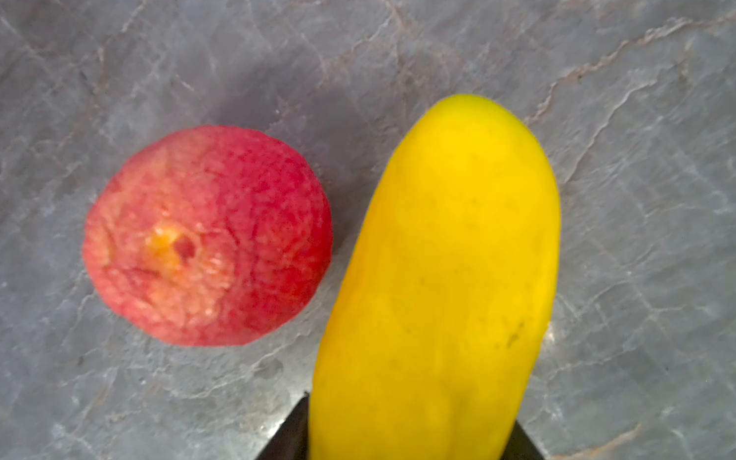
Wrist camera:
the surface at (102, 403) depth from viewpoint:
13.9 cm
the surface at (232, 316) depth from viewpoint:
7.5 cm
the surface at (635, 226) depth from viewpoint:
9.8 cm
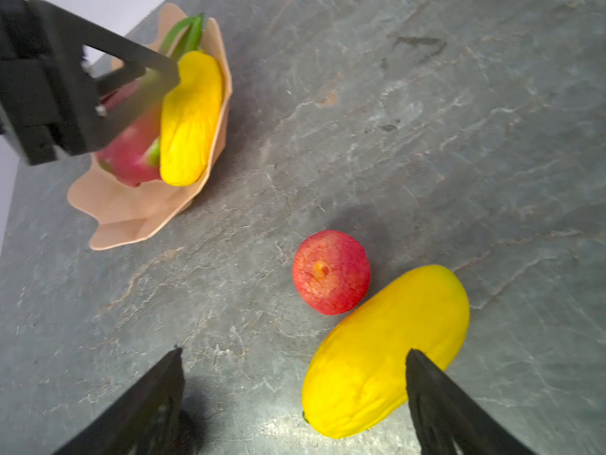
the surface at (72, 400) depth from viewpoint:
33.8 cm
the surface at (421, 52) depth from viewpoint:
20.7 cm
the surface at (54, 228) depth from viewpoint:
45.1 cm
